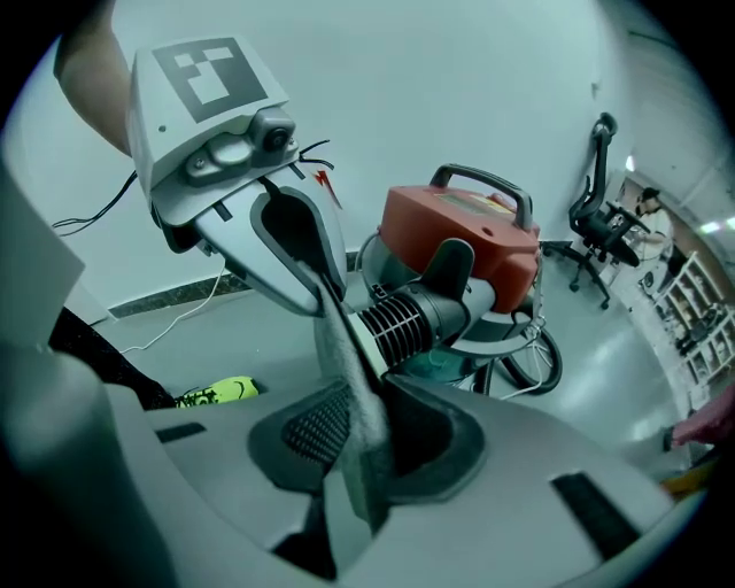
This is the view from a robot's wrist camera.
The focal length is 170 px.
Input: What's the depth to the strip at pixel [343, 356]?
(A) 112 mm (B) 78 mm
Output: A
Input: What's the depth to point [277, 250]?
(A) 137 mm (B) 96 mm (C) 195 mm (D) 68 mm
Output: B
Input: What's the depth to point [346, 142]?
(A) 89 mm (B) 190 mm (C) 42 mm (D) 405 mm
Output: D
Input: What's the depth to point [295, 209]?
(A) 209 mm (B) 352 mm (C) 73 mm (D) 124 mm
Output: D
Input: What's the depth to point [250, 195]?
(A) 54 mm (B) 87 mm
Output: B
Input: What's the depth to point [509, 370]?
(A) 78 mm (B) 137 mm (C) 419 mm (D) 240 mm
Output: C
Input: Say which is more distant from the camera: point [508, 379] or point [455, 170].
(A) point [455, 170] (B) point [508, 379]
Output: B
